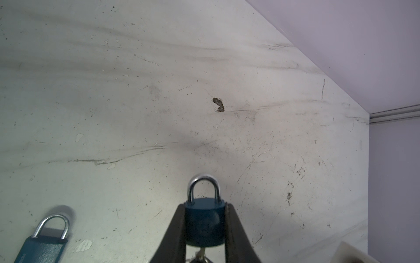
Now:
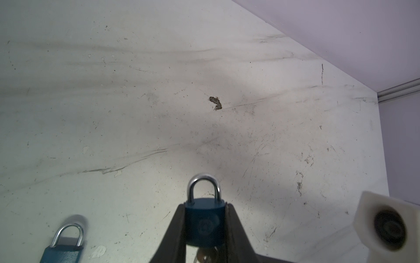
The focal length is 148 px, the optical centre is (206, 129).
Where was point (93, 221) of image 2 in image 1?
[80, 213]
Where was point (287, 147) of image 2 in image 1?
[282, 157]
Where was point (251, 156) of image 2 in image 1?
[247, 162]
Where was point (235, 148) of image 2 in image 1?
[233, 152]
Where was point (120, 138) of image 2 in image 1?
[117, 130]
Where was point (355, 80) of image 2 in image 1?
[351, 100]
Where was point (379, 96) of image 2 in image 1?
[371, 117]
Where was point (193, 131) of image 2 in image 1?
[193, 131]
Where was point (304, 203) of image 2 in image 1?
[292, 213]
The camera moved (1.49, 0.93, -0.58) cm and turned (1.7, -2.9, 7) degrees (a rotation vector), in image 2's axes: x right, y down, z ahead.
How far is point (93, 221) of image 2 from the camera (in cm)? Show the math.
Same point in image 1: (80, 213)
Lens distortion: small, but non-square pixels can throw off triangulation
Depth by eye ~ 20.0 cm
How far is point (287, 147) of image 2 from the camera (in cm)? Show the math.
Same point in image 1: (282, 157)
Lens distortion: small
Without the rotation = (282, 157) rotated by (-1.7, 2.9, -7) degrees = (295, 152)
Parallax in x = 295 - 287 = 8 px, too small to triangulate
Depth by eye ~ 34.0 cm
